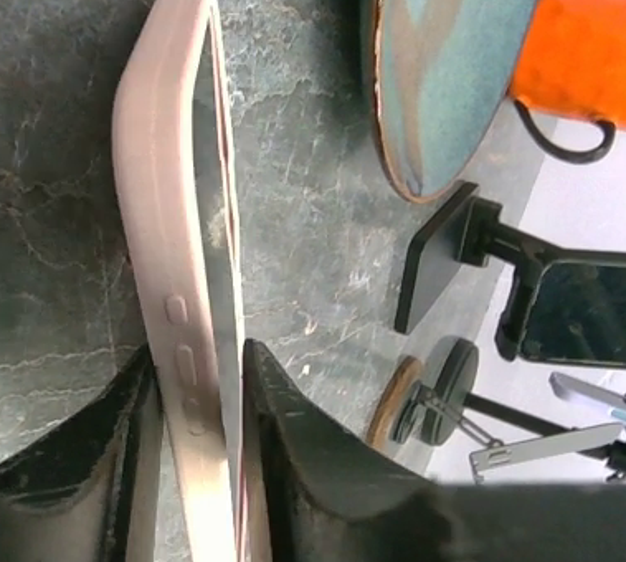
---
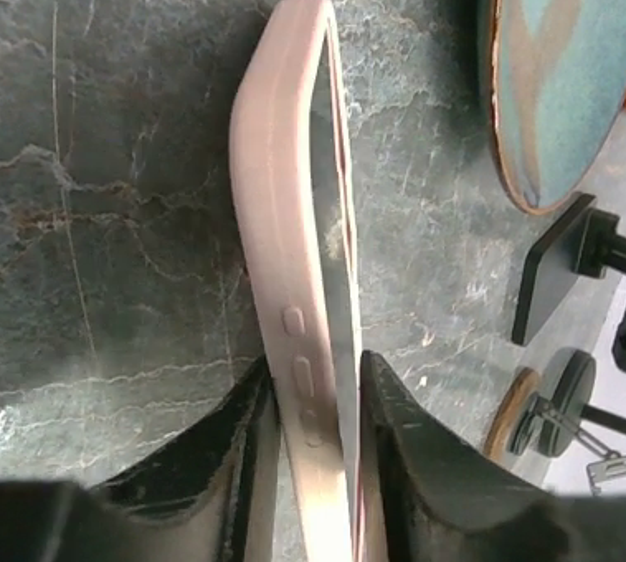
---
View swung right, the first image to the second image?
no
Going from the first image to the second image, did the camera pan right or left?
left
